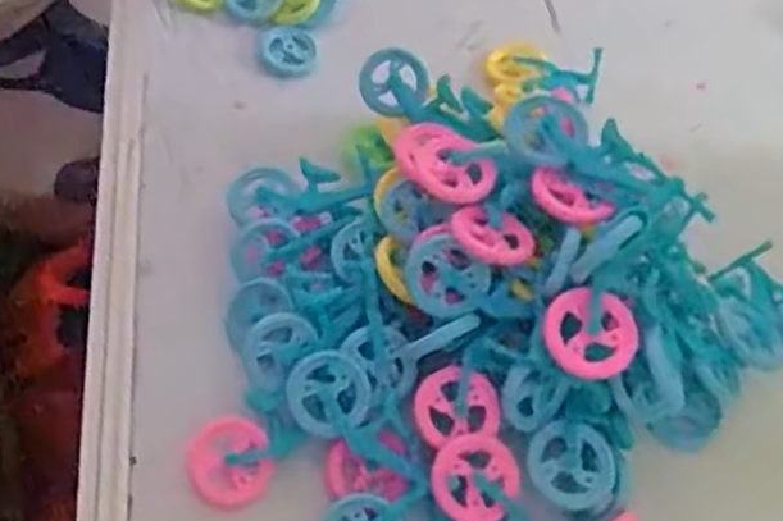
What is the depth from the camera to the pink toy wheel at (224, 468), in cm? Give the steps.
Edges: (229, 415), (229, 511)
Actual size parallel to the image plane ≈ 3.4 cm
Apparent size = 511 - 415 = 96 px
Focal length ≈ 930 px
Distance = focal length × actual size / apparent size = 930 × 3.4 / 96 = 32.9 cm
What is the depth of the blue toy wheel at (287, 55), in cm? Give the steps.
Edges: (257, 52), (317, 52)
Actual size parallel to the image plane ≈ 2.9 cm
Apparent size = 317 - 257 = 60 px
Distance = focal length × actual size / apparent size = 930 × 2.9 / 60 = 45.0 cm
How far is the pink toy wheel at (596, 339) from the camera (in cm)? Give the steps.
Edges: (541, 334), (639, 334)
Actual size parallel to the image plane ≈ 3.2 cm
Apparent size = 639 - 541 = 98 px
Distance = focal length × actual size / apparent size = 930 × 3.2 / 98 = 30.4 cm
